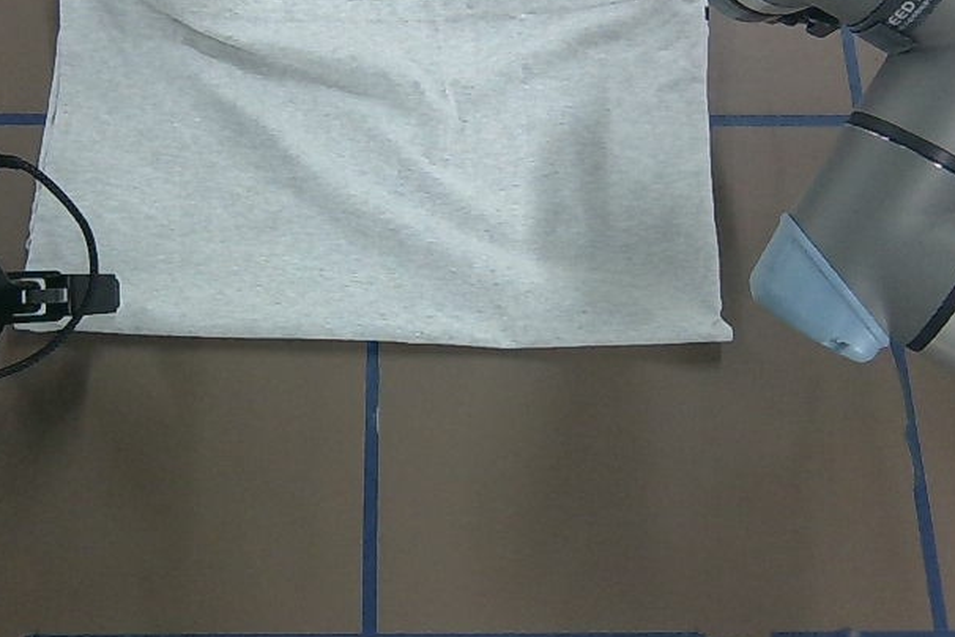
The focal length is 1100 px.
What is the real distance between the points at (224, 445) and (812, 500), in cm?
42.6
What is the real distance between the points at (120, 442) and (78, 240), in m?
0.158
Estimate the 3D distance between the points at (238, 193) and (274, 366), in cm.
14.2
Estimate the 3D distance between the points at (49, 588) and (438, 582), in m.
0.271
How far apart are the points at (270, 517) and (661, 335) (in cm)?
31.7
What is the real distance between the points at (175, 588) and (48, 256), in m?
0.266
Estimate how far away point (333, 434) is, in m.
0.809
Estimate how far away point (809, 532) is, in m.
0.788
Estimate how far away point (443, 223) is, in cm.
84.9
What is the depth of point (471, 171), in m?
0.881
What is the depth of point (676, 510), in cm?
79.2
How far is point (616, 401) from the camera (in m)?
0.820
